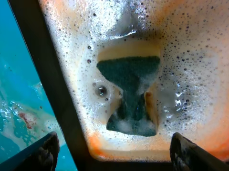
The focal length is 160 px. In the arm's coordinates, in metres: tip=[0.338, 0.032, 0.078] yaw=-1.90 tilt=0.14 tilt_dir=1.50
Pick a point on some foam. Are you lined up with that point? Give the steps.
Foam: at (200, 57)
Where the gripper would land: (121, 99)
Gap right in the image: about 0.066 m
Gap up in the image: about 0.036 m
Image right, in the arm's axes = (cos(yaw), sin(yaw)) = (cos(-1.90), sin(-1.90)) = (-0.323, -0.946)
Image up, in the arm's axes = (-sin(yaw), cos(yaw)) = (0.946, -0.323)
Move = gap right * image right + gap up * image up = 0.066 * (-0.323, -0.946) + 0.036 * (0.946, -0.323) = (0.013, -0.074) m
Goal = tip + move = (0.338, 0.032) + (0.013, -0.074) = (0.351, -0.042) m
Distance to move = sqrt(0.013^2 + (-0.074)^2) = 0.075 m
Lined up (within 0.02 m)? 0.075 >= 0.02, so no
